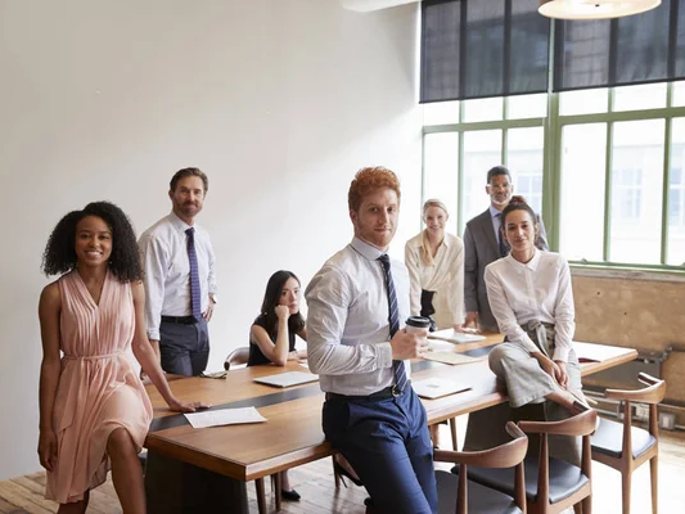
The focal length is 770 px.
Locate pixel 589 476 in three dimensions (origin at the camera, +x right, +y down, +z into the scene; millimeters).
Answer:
(1110, 986, 3499)

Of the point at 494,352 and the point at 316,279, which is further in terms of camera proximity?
the point at 494,352

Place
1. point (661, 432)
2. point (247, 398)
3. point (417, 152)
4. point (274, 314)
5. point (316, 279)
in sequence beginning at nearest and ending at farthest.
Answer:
point (316, 279) → point (247, 398) → point (274, 314) → point (661, 432) → point (417, 152)

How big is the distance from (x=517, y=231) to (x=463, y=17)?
4513 mm

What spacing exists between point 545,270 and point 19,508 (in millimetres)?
3346

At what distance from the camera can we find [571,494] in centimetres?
333

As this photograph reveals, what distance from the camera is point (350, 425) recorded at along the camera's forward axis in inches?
107

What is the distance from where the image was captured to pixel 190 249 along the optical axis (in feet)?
15.6

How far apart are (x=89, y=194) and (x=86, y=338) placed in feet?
8.51

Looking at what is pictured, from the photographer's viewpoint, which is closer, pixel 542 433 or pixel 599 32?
pixel 542 433

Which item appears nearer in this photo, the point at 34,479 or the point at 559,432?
the point at 559,432

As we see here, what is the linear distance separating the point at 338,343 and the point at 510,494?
111 cm

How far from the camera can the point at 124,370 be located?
3.13m

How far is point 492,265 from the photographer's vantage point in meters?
4.11

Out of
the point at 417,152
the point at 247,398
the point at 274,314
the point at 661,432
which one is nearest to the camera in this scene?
the point at 247,398

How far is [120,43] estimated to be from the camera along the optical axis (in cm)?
555

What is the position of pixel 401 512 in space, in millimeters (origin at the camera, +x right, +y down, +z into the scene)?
(201, 869, 2639)

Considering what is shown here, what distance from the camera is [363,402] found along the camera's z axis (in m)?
2.76

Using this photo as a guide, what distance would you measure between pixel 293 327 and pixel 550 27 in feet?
13.9

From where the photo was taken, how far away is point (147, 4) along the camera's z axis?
18.7 ft

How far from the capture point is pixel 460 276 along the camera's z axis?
235 inches

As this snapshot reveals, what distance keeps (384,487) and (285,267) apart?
4501 mm

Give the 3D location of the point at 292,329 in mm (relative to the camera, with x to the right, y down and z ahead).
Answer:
(-302, 437, 4661)
